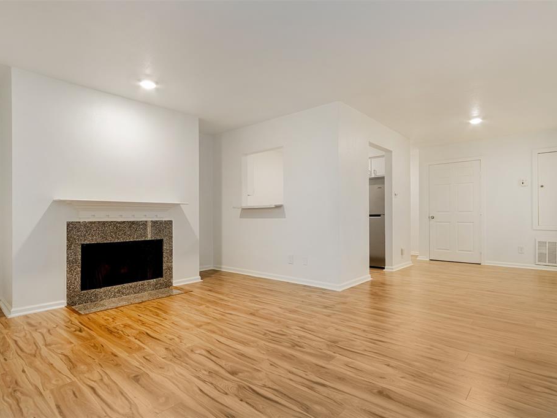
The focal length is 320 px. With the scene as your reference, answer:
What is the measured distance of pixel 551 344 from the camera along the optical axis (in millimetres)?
2490

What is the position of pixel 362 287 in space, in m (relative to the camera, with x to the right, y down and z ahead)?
(1.15, 1.08, 4.44)

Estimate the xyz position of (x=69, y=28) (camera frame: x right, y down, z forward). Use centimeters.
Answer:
(-169, -146, 258)

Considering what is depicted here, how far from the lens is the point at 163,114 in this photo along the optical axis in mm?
4541

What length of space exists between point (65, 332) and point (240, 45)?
2.92 meters

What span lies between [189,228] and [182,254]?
1.26 feet

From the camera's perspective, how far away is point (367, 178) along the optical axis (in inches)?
200

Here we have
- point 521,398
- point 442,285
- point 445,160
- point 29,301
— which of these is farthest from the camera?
point 445,160

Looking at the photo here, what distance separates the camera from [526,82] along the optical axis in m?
3.75

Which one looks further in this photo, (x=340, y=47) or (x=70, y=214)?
(x=70, y=214)

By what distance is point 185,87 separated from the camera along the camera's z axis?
3832 millimetres

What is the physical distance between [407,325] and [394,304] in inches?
26.6

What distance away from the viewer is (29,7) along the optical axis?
2320 mm

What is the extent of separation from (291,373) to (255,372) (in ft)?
0.75

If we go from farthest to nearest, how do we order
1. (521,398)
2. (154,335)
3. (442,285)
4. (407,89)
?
(442,285) → (407,89) → (154,335) → (521,398)

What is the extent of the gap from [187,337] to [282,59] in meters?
2.68

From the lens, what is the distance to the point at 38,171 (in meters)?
3.39

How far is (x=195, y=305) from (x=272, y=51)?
2.73 meters

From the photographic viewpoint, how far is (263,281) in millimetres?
4856

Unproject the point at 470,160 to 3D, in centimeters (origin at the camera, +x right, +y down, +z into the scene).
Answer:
(397, -101, 677)

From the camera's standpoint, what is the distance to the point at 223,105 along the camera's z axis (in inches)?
176

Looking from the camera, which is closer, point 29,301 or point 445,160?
point 29,301

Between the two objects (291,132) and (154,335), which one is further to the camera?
(291,132)
